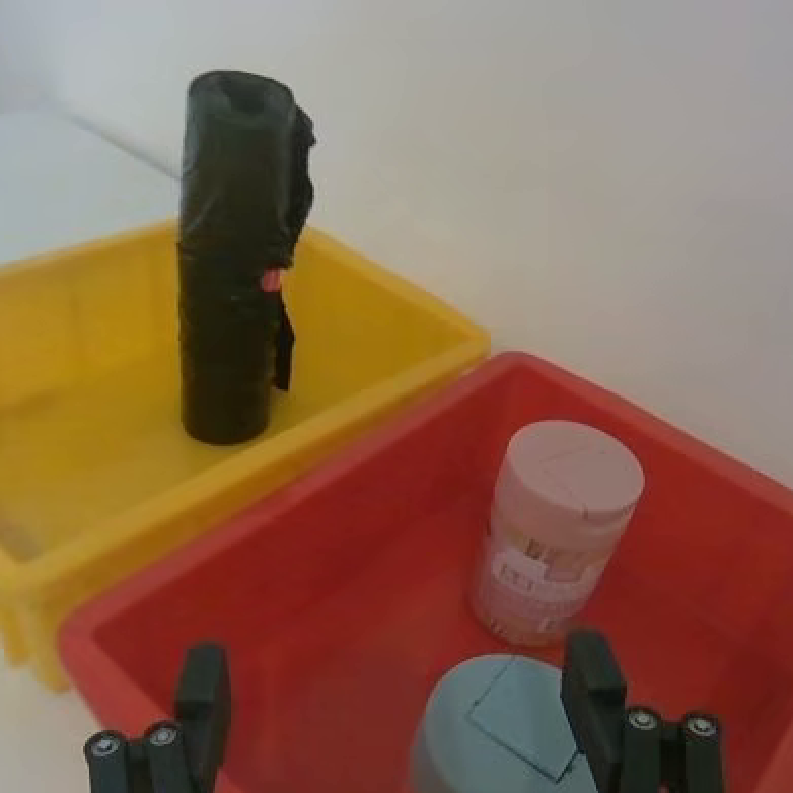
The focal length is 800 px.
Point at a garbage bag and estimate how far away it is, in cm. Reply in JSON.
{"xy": [246, 183], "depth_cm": 29.9}
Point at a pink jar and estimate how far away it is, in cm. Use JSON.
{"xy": [570, 485], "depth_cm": 27.3}
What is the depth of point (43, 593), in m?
0.237
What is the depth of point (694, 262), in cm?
38.8
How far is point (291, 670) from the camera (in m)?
0.299
